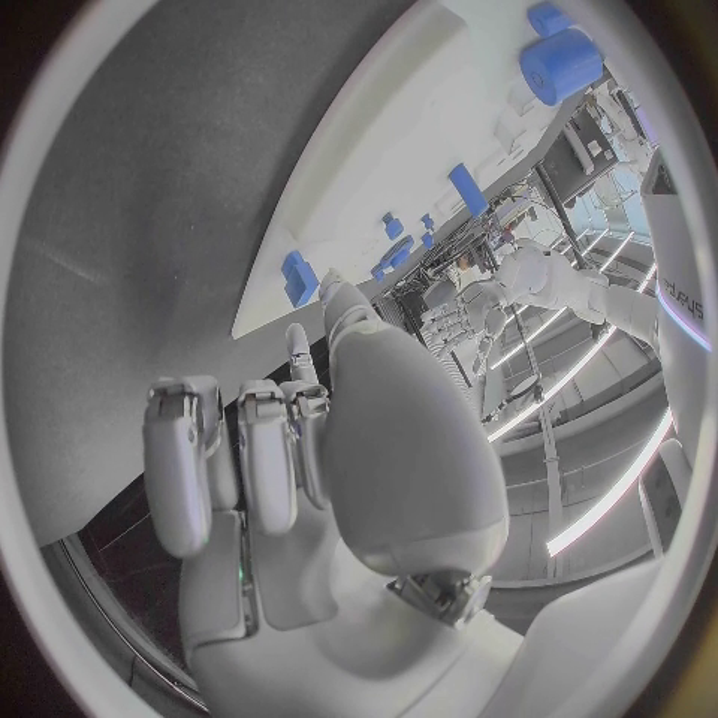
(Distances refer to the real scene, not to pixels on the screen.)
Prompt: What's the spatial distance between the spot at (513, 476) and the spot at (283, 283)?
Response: 383.3 cm.

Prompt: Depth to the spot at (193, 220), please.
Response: 6.1 cm.

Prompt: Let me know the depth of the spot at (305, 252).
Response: 13.6 cm.

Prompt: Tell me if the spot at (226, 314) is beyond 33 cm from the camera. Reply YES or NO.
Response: NO.

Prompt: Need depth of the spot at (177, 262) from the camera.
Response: 6.9 cm.

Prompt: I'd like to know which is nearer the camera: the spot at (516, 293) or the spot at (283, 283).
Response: The spot at (283, 283).

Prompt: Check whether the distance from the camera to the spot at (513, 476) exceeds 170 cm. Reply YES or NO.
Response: YES.

